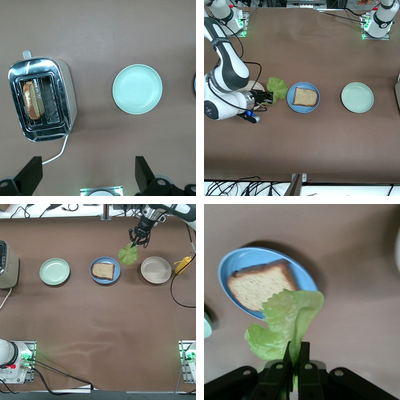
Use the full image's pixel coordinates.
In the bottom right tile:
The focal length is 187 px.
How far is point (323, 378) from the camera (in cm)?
11.3
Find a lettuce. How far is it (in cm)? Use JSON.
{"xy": [284, 320], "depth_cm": 14.2}
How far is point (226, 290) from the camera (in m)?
0.378
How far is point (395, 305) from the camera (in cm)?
35.3
